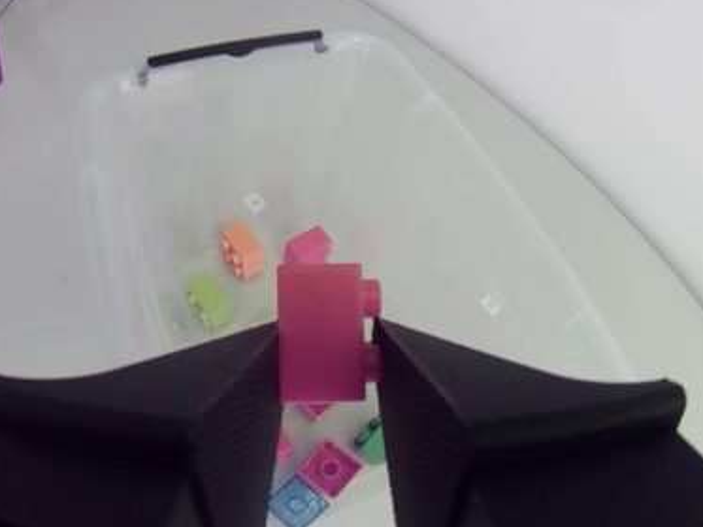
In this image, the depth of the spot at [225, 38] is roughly 50.1 centimetres.
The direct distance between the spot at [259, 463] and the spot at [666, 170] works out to 54.3 centimetres.
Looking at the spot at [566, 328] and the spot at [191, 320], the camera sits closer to the spot at [566, 328].
